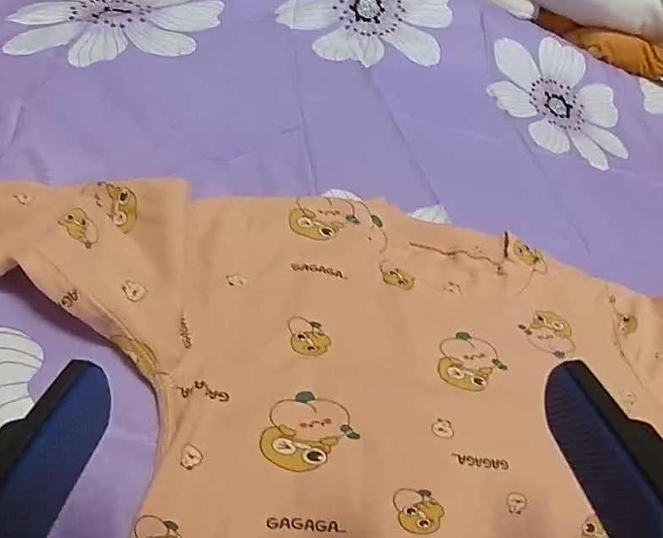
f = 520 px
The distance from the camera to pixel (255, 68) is 49 cm.
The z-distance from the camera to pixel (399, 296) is 33 cm.
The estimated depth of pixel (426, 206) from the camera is 41 cm.
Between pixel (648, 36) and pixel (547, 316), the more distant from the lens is pixel (648, 36).
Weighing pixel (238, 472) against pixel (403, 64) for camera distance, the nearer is pixel (238, 472).
